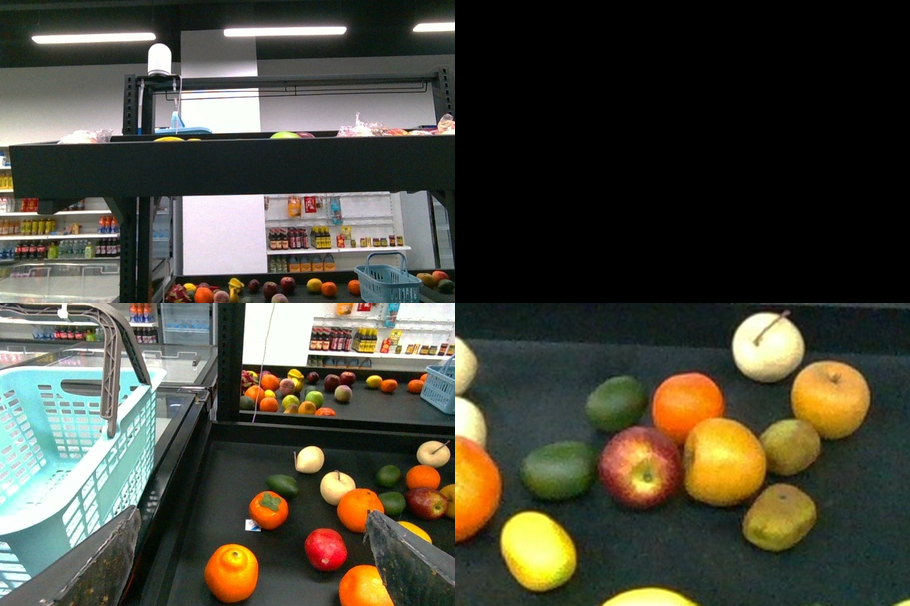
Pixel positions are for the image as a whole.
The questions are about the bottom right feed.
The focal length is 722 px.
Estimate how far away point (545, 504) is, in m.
0.73
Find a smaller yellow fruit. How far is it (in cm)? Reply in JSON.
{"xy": [537, 551], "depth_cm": 61.6}
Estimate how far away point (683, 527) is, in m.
0.70
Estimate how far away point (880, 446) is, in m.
0.82
